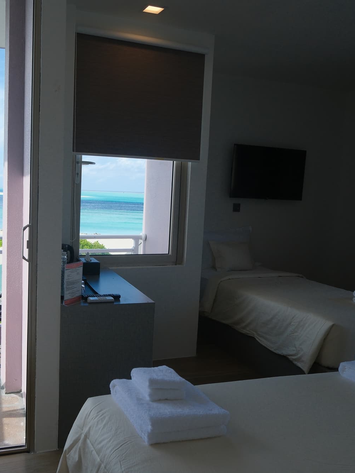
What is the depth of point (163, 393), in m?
1.529
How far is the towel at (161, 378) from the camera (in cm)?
154.4
